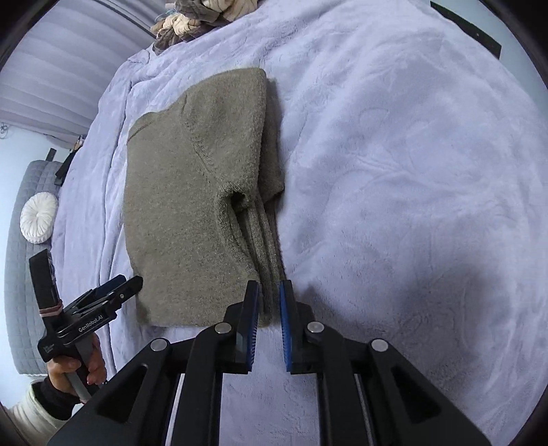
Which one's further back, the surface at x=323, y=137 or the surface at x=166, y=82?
The surface at x=166, y=82.
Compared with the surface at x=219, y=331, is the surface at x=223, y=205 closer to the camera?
Nope.
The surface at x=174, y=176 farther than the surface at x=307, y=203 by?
Roughly 4.4 centimetres.
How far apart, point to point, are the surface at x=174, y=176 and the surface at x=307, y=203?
Roughly 14.1 centimetres.
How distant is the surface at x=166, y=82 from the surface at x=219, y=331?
Roughly 49.7 centimetres.
